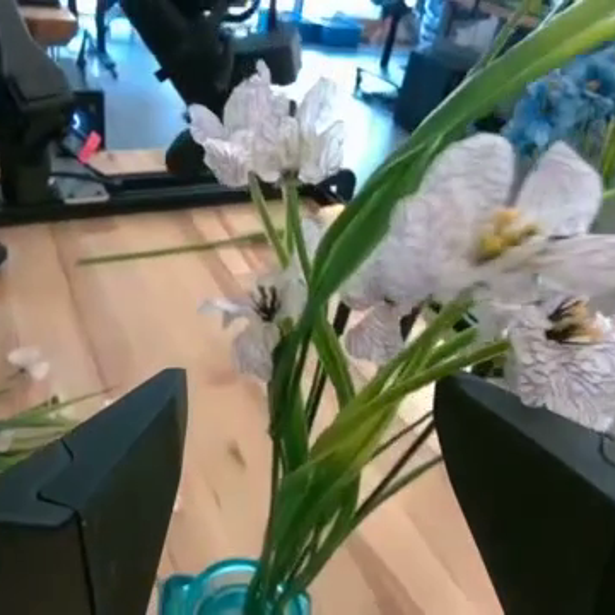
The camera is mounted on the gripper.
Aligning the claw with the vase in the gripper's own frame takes 0.030 m left and 0.117 m down.
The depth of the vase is 0.206 m.
